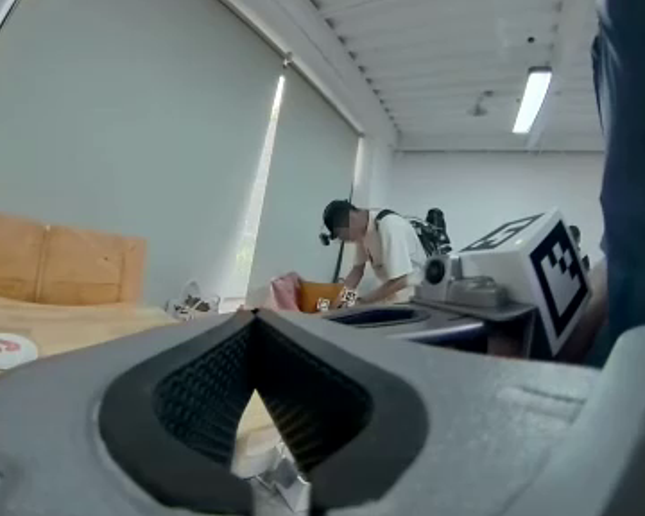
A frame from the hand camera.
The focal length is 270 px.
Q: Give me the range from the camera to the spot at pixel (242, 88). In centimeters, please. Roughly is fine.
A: About 155 centimeters
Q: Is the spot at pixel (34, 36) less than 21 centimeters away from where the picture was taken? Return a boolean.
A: False
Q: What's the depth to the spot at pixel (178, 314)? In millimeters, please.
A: About 1399 millimeters
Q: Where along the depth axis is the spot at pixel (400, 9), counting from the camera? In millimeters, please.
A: About 1588 millimeters
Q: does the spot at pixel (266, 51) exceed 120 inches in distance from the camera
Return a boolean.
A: False
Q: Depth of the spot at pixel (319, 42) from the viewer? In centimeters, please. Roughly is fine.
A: About 185 centimeters
